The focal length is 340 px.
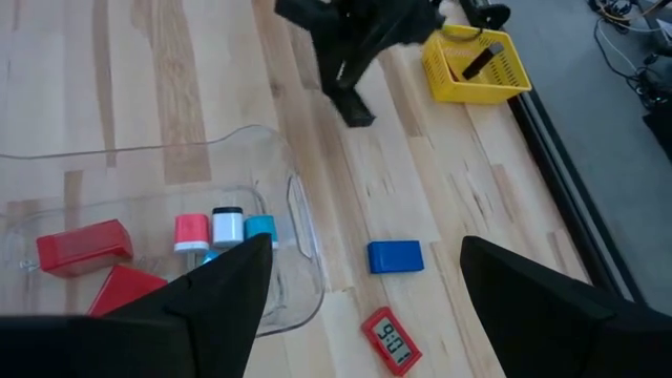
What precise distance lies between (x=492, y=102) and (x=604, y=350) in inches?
22.07

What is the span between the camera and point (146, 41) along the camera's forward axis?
41.3cm

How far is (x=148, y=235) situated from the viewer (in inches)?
13.14

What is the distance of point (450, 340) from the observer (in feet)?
1.282

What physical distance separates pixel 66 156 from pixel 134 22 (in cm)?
19.3

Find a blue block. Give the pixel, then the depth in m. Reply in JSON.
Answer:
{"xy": [395, 256], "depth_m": 0.389}

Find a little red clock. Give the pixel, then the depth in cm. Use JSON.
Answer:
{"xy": [387, 339], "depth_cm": 35.6}

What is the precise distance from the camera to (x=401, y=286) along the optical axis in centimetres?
39.7

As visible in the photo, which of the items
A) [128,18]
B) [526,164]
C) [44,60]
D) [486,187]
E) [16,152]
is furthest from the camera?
[526,164]

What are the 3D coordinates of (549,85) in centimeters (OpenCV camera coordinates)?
(151.2, -74.4, 237.6)

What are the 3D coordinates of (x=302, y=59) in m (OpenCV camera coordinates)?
(-0.046, -0.186, 0.478)

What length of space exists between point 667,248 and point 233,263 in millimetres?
2929

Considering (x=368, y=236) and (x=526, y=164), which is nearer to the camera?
(x=368, y=236)

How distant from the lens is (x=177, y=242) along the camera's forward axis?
30.9 cm

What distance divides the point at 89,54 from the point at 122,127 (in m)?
0.103

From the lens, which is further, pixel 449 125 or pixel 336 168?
pixel 449 125

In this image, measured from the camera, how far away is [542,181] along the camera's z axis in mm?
536

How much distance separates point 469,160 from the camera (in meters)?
0.504

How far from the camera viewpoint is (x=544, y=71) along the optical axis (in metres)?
2.415
